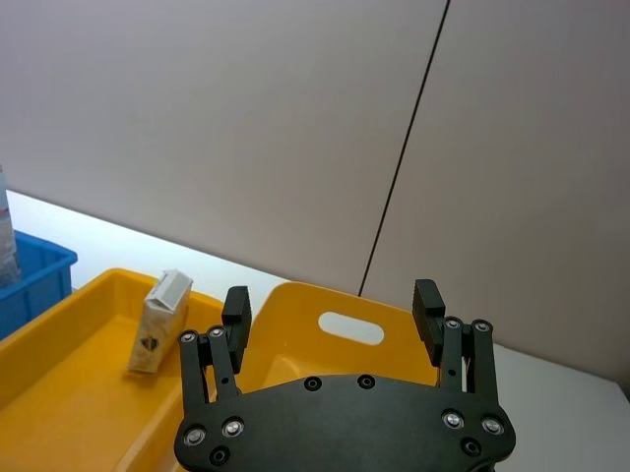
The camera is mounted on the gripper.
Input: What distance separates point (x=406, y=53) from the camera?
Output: about 48.8 centimeters
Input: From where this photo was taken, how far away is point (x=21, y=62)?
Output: about 62.2 centimeters
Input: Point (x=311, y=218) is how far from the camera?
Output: about 62.7 centimeters
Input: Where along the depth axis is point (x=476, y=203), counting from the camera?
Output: about 54.9 centimeters
